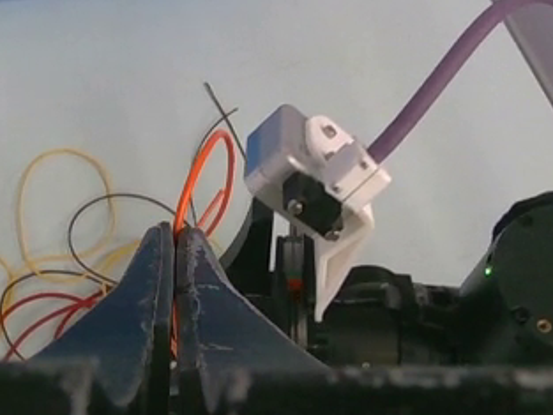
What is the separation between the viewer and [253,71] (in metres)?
0.636

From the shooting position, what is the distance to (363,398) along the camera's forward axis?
35mm

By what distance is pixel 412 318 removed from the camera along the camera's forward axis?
0.311 meters

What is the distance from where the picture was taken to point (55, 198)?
1.666 ft

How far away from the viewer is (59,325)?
18.76 inches

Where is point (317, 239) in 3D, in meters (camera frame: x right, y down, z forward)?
(0.015, 0.012, 0.280)

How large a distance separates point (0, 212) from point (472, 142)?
1.542ft

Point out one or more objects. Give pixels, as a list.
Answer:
- orange strand (205, 173)

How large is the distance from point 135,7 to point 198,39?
6.4 cm

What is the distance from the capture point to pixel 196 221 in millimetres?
551

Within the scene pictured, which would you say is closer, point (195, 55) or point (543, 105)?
point (195, 55)

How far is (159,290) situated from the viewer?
106 millimetres

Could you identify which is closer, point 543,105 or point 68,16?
point 68,16

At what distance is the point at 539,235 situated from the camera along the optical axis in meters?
0.258

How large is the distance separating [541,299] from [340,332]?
8.5 centimetres

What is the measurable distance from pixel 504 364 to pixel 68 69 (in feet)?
1.377

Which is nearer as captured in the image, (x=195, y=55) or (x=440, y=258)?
(x=195, y=55)

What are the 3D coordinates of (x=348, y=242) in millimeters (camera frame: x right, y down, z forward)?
(27, 13, 278)
